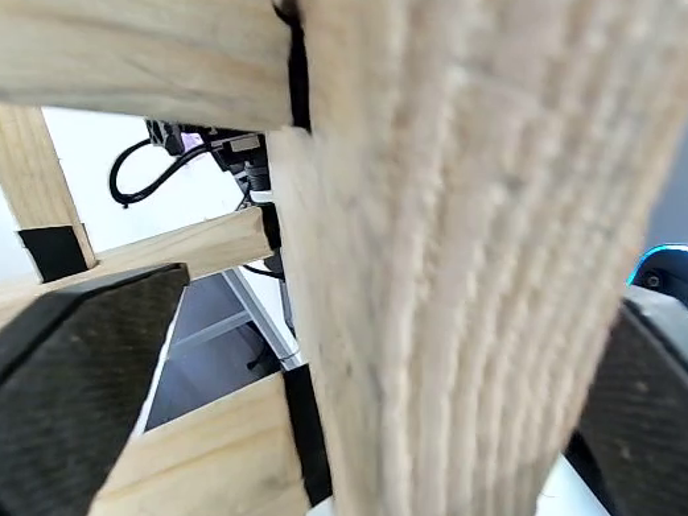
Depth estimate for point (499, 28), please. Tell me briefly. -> Point (499, 28) sits about 10.2 cm away.
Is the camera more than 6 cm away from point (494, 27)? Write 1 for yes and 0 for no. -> 1
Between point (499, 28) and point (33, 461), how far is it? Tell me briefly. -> Estimated: 16.8 cm.
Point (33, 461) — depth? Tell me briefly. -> Roughly 11.2 cm.
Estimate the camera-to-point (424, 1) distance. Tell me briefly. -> Close to 10.2 cm.
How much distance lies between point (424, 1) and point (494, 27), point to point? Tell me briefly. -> Best guess: 1.9 cm.
